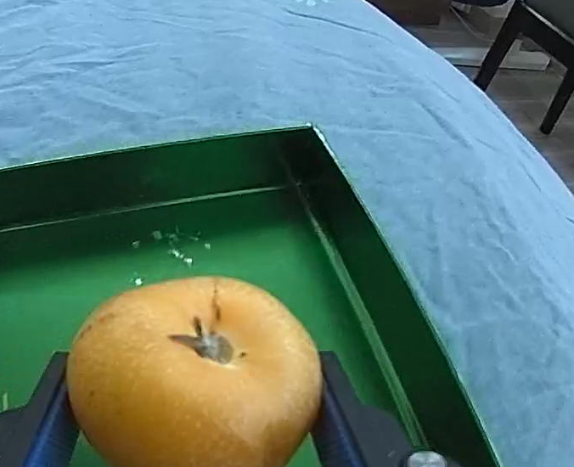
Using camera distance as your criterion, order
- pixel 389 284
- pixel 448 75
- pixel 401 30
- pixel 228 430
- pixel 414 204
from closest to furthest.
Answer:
pixel 228 430 < pixel 389 284 < pixel 414 204 < pixel 448 75 < pixel 401 30

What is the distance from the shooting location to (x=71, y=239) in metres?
0.20

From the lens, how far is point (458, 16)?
5.814 ft

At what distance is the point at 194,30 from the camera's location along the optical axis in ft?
1.10

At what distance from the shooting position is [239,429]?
89mm

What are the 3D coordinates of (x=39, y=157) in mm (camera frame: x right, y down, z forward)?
(-118, -37, 230)

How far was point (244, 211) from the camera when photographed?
226 millimetres

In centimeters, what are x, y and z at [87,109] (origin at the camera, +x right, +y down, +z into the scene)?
(-10.5, -6.7, 25.9)

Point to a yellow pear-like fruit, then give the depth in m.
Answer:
[196,387], 0.089 m

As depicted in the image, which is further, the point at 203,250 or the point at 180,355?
the point at 203,250

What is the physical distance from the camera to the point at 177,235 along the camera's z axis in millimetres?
212

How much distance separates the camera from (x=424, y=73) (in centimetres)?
34.5

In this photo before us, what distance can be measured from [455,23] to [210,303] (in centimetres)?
196.1

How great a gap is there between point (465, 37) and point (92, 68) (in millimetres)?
1710

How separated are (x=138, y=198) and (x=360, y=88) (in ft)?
0.53

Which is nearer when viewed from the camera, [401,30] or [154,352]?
[154,352]

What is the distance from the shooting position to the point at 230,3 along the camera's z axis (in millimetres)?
381

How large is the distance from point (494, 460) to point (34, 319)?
16.3 centimetres
